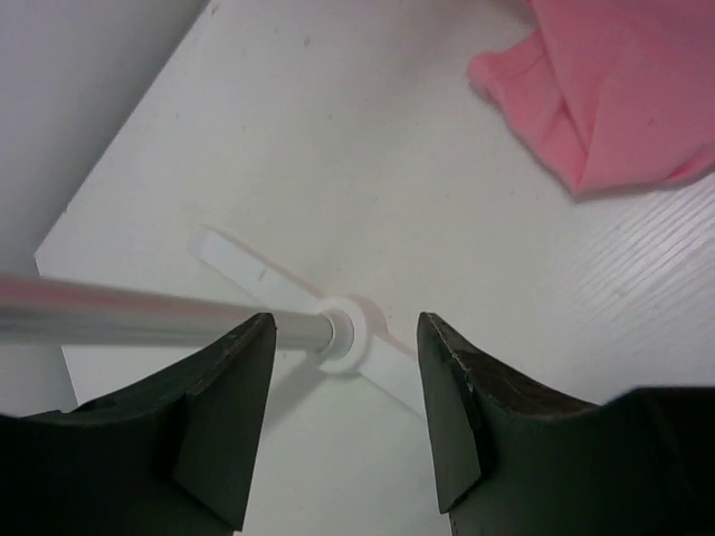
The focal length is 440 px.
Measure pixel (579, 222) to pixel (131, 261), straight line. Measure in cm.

The vector from pixel (579, 222) to pixel (131, 261) has a length of 44.5 cm.

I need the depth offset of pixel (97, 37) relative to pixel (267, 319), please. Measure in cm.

The camera's distance to pixel (97, 37) is greater than its distance to pixel (267, 319) by 34.8 cm.

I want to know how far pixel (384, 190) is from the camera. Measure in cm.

From the lens, pixel (384, 190) is about 33.0 cm away.

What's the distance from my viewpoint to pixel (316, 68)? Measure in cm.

In camera coordinates, pixel (316, 68) has a depth of 38.1 cm.

